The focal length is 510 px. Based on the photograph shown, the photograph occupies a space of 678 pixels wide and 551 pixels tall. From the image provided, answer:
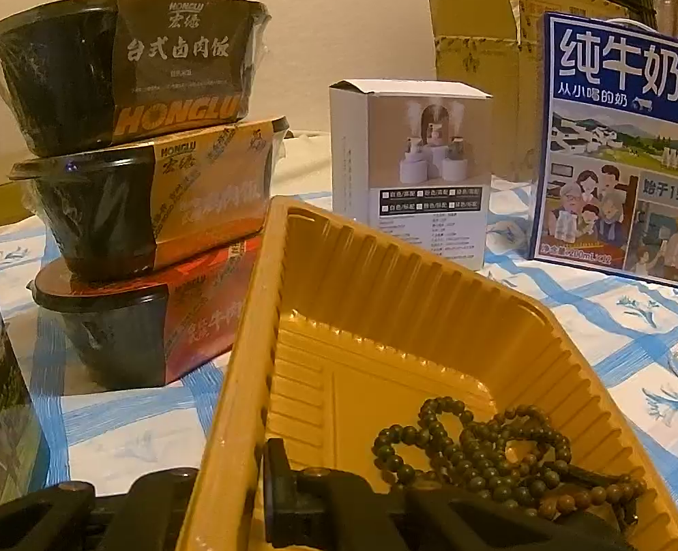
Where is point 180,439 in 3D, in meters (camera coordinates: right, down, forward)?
(-0.093, 0.097, 0.280)

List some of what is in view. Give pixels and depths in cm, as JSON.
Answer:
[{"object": "yellow plastic tray", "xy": [376, 329], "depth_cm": 33.1}]

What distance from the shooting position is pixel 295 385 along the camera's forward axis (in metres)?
0.254

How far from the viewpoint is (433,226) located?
0.494 m

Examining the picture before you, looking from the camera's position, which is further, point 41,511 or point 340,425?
point 340,425

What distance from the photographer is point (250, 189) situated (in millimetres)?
356

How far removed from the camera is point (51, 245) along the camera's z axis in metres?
0.571

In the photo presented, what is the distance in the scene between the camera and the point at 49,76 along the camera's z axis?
23.1 centimetres

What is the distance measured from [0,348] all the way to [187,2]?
0.739 ft

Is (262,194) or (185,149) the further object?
(262,194)

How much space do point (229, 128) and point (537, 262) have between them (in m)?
0.388

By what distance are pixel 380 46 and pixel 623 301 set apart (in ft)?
3.385

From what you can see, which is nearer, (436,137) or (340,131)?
(436,137)

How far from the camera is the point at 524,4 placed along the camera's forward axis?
79.7 cm

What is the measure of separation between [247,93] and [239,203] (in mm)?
81

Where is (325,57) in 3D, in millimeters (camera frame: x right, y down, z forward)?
(-17, -555, 1215)

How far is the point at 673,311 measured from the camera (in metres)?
0.451

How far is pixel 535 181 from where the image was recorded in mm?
538
